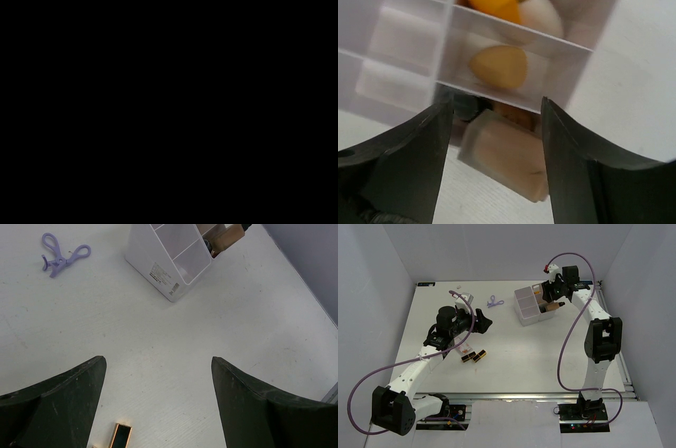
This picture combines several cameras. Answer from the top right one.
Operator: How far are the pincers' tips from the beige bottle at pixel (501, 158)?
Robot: approx 5.8 cm
